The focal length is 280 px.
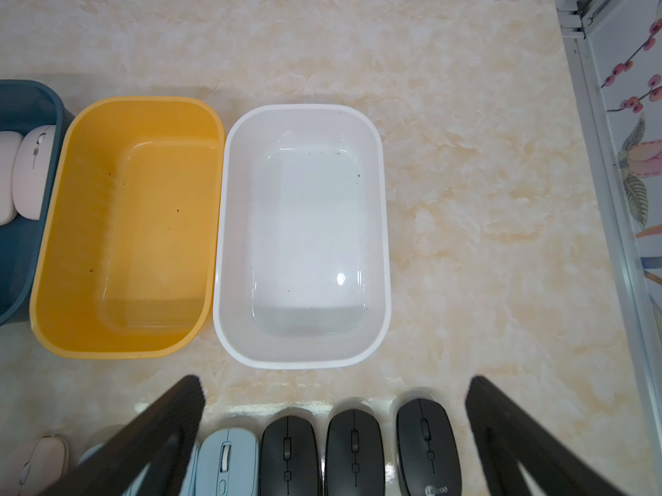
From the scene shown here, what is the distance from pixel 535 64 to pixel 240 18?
42.5 cm

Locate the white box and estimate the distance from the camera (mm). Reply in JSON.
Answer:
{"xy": [222, 215], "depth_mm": 270}

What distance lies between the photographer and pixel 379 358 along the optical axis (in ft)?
1.022

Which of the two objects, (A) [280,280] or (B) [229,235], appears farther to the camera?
(A) [280,280]

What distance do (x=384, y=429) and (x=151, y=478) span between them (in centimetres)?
27.0

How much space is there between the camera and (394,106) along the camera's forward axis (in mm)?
367

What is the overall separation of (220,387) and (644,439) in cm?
45.7

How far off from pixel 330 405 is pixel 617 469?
0.306 m

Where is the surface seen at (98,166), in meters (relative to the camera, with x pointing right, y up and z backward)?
(-0.262, 0.086, -0.314)

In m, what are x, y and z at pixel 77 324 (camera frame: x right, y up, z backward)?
(-0.253, -0.072, -0.283)

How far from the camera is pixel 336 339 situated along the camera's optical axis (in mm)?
307

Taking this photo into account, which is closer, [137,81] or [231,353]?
[231,353]

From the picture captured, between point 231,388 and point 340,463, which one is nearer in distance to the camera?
point 340,463

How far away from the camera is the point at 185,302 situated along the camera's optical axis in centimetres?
31.8

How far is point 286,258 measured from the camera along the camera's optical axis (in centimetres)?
32.7

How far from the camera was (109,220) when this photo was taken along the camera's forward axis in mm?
328

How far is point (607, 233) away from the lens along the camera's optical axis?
0.343 m

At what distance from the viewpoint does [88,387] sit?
1.002 ft
